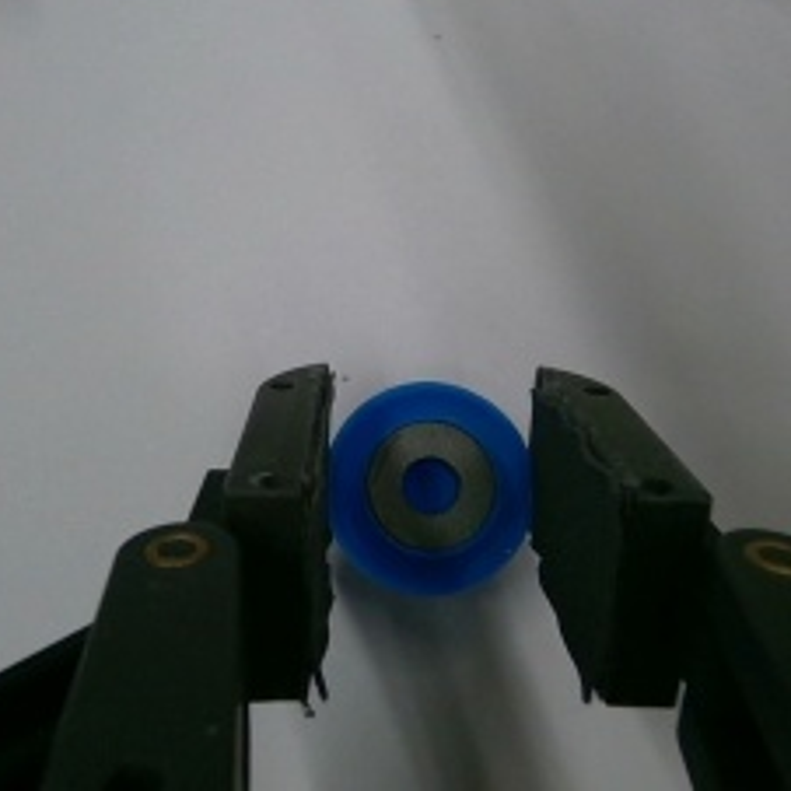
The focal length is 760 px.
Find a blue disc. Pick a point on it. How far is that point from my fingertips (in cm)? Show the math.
Where the fingertips would meet: at (415, 415), depth ≈ 11.2 cm
Blue disc: at (432, 484), depth ≈ 8.5 cm
Forward = object depth - fingertip depth = 8.5 - 11.2 = -2.7 cm
Right of the fingertips ≈ 0.0 cm
Down from the fingertips ≈ 0.6 cm
Straight-line distance = √(forward² + right² + down²) = √((-2.7)² + 0.0² + 0.6²) = 2.8 cm
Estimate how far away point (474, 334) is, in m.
0.129
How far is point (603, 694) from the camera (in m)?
0.074
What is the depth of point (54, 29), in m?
0.153
